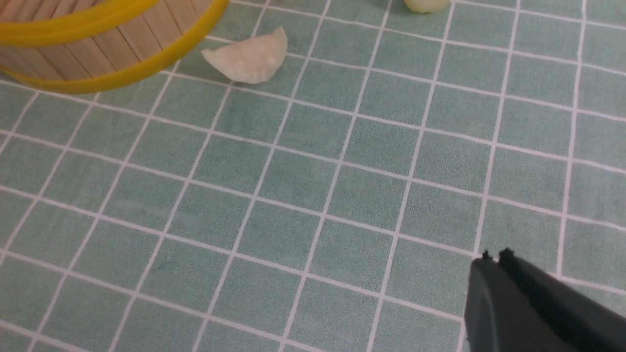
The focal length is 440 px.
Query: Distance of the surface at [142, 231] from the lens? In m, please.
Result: 0.300 metres
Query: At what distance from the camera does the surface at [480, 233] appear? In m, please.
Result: 0.279 metres
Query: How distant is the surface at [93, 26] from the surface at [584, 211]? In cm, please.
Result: 33.4 centimetres
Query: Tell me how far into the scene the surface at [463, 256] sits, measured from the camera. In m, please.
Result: 0.274 metres
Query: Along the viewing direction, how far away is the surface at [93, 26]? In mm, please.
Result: 288 millimetres
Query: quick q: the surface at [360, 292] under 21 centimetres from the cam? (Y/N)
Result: N
